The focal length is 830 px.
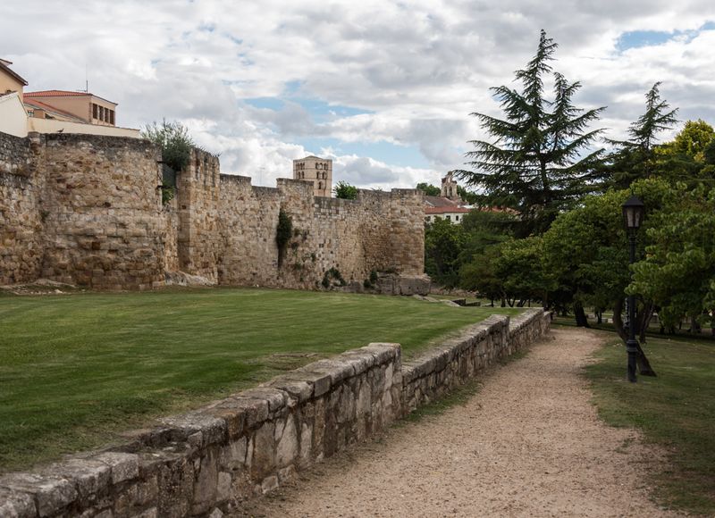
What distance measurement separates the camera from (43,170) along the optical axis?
850 inches

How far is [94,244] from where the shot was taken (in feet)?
71.4

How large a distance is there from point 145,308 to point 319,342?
6.20 metres

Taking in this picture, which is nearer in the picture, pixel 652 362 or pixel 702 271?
pixel 702 271

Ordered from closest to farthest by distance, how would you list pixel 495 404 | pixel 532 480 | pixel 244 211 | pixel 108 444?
1. pixel 108 444
2. pixel 532 480
3. pixel 495 404
4. pixel 244 211

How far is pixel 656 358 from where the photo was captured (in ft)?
71.1

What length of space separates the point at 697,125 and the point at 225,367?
48.6m

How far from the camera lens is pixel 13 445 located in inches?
201

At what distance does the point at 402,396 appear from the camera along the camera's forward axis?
32.6 ft

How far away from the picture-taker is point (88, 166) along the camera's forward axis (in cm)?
2177

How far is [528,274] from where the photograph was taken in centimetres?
3291

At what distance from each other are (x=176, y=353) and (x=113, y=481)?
15.8 ft

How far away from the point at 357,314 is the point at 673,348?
13157mm

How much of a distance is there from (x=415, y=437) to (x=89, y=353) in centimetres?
371

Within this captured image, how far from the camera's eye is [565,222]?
18922mm

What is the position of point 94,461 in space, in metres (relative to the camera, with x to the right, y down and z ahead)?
(-1.49, 1.14, 4.66)

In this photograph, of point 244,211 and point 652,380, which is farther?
point 244,211

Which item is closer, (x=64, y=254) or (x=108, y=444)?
(x=108, y=444)

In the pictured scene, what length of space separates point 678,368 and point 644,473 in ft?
41.0

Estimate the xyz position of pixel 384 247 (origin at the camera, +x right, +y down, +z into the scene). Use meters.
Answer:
(1.37, -0.56, 41.41)

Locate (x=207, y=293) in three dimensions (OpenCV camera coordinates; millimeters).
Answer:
(-4041, 929, 22297)

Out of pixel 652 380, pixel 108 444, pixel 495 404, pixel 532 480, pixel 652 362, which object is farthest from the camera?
pixel 652 362

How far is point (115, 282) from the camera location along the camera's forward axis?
22031 mm
